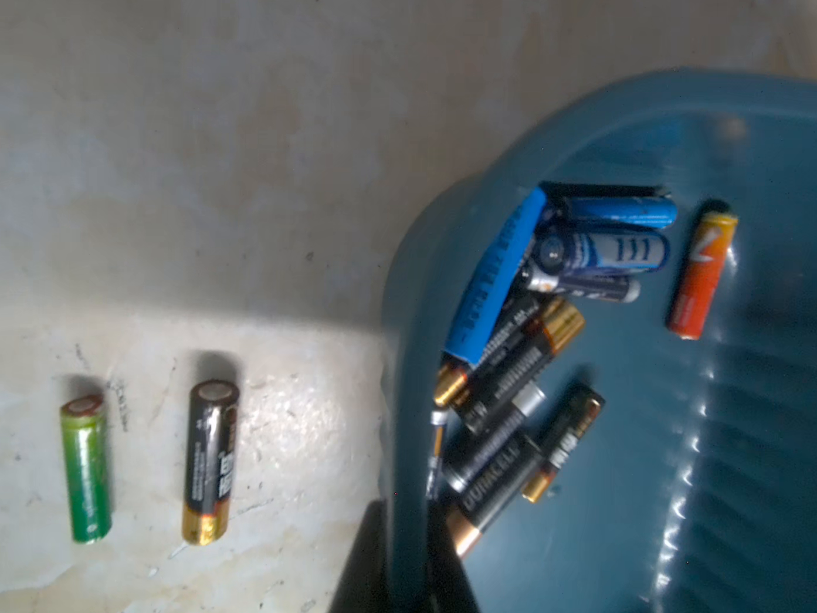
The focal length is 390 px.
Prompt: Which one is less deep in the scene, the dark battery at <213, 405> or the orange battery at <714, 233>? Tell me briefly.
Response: The dark battery, it seems.

